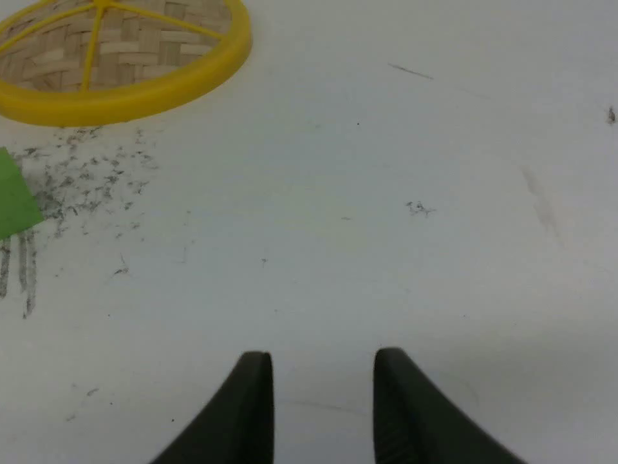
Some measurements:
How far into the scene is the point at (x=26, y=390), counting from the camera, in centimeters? 21.8 cm
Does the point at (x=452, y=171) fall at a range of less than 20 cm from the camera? Nope
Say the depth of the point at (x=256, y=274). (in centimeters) 25.5 cm
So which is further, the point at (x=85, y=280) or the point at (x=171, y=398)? The point at (x=85, y=280)
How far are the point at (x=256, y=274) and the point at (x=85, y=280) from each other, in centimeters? 7.7 cm
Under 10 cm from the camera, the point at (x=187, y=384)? Nope
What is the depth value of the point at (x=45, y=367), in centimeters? 22.6 cm
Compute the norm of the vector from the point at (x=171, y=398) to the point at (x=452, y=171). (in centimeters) 17.6 cm
